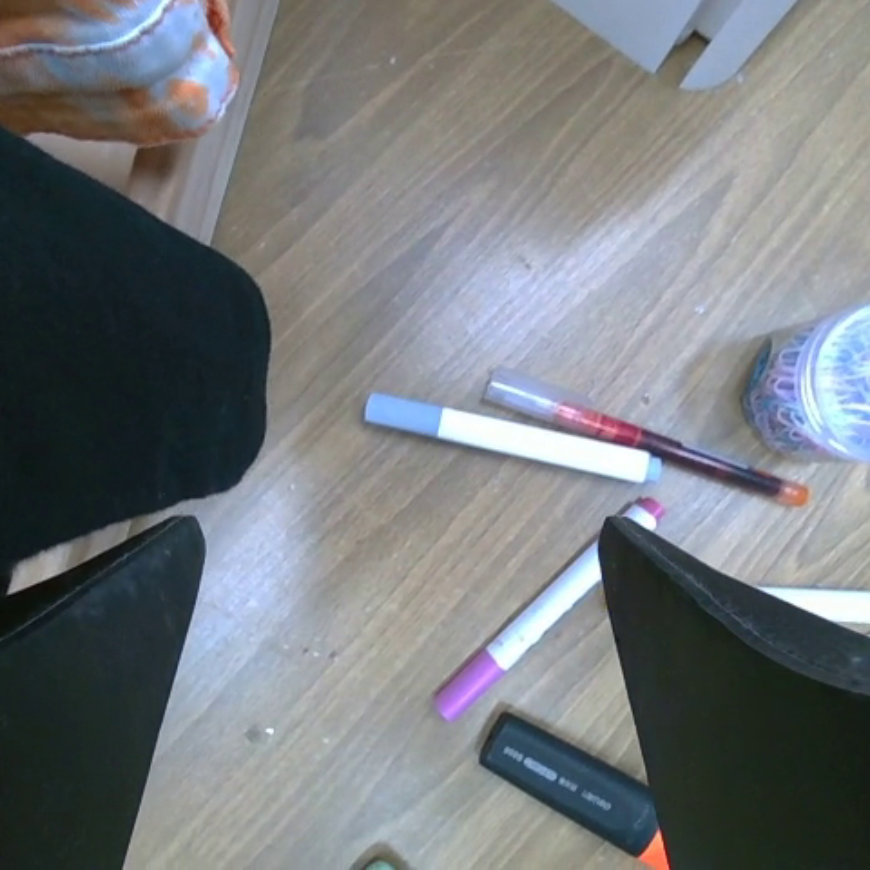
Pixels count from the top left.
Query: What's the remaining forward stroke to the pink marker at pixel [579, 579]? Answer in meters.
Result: 0.061 meters
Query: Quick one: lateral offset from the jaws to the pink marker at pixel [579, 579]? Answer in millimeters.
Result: Right: 67 millimeters
